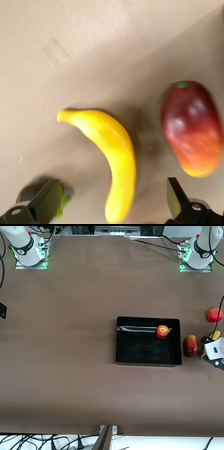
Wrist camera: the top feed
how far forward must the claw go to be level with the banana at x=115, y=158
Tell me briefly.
Around 0.059m forward.
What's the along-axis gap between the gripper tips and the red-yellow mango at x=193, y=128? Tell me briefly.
Close to 0.021m.
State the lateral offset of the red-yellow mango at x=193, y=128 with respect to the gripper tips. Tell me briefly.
Close to 0.077m right.
